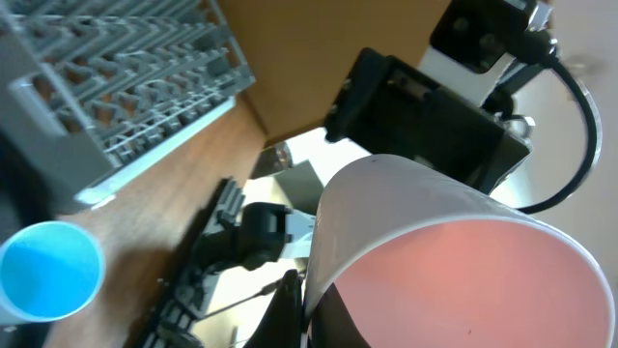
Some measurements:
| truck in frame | No |
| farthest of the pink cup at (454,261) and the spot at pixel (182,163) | The spot at pixel (182,163) |
